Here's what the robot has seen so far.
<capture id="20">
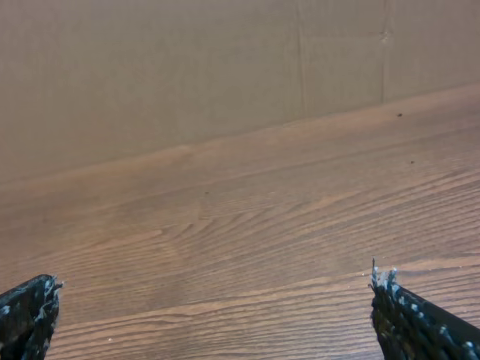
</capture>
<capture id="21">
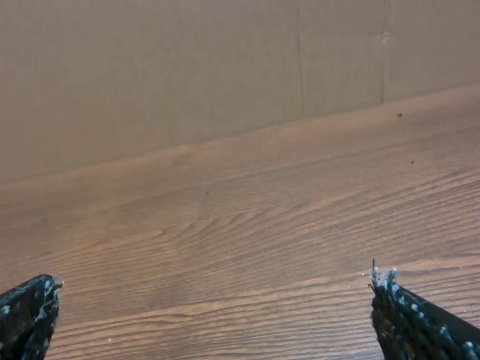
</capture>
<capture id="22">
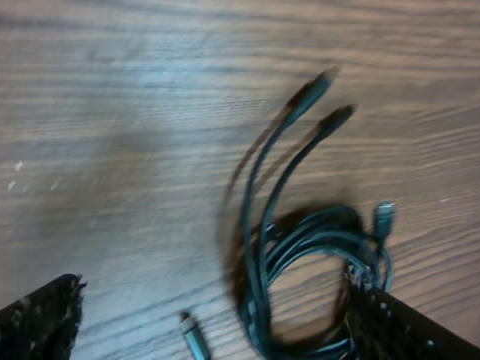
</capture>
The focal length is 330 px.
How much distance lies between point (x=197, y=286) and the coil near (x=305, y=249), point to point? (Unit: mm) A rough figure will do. 71
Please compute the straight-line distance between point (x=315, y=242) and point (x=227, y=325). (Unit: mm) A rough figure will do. 81
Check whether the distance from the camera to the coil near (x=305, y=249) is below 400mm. Yep
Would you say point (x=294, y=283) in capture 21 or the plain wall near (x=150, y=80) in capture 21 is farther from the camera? plain wall near (x=150, y=80) in capture 21
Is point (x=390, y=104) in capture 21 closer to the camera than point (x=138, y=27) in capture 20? Nope
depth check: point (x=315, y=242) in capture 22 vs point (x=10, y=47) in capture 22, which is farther point (x=315, y=242) in capture 22
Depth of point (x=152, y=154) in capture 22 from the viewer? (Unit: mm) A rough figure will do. 185
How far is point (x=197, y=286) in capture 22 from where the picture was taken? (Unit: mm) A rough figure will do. 204
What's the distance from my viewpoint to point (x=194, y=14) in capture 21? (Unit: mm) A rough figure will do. 525
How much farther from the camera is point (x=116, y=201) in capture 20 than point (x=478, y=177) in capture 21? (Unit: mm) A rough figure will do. 102
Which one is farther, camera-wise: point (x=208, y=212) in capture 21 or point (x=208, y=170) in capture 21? point (x=208, y=170) in capture 21
